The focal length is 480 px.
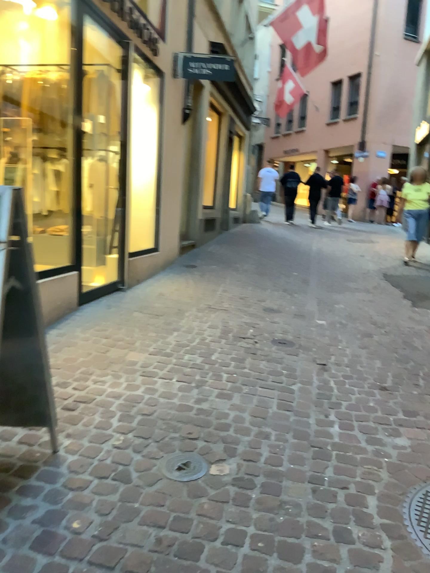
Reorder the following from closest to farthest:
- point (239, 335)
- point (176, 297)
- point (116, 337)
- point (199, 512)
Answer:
point (199, 512) → point (116, 337) → point (239, 335) → point (176, 297)

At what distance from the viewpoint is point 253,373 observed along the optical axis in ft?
10.1

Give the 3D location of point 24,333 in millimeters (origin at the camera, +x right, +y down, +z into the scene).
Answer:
(-736, 207, 1859)

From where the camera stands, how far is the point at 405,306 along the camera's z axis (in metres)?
4.88

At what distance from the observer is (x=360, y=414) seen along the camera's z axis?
8.52 ft

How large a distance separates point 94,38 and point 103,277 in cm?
217

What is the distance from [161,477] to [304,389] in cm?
120

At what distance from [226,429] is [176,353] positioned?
1.00 meters

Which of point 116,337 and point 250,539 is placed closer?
point 250,539

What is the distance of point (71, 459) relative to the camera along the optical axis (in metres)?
2.06

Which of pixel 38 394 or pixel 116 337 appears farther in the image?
pixel 116 337

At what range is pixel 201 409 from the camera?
8.42 feet

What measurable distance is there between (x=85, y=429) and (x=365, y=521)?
1.30m

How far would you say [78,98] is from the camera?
3877mm

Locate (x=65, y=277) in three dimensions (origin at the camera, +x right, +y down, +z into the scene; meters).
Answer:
(-1.19, -0.02, 3.81)

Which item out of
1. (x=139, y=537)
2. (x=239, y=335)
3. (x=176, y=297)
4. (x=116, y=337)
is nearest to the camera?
(x=139, y=537)

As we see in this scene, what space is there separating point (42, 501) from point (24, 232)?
1.01 m

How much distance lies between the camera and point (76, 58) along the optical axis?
3.80 meters

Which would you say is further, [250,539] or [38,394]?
[38,394]

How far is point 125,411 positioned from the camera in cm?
248

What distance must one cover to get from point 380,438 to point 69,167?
305 cm

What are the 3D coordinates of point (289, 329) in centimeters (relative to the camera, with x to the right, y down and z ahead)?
(63, 41, 403)

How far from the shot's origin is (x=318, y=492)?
6.36ft
